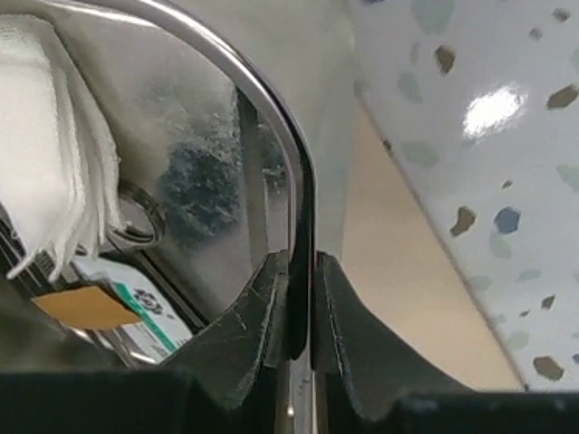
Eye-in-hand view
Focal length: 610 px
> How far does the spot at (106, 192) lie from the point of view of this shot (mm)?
180 millimeters
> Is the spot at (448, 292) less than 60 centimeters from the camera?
Yes
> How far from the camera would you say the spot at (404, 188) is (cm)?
30.4 centimeters
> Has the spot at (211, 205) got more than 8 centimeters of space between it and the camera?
Yes
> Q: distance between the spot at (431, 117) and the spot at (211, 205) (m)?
0.134 meters
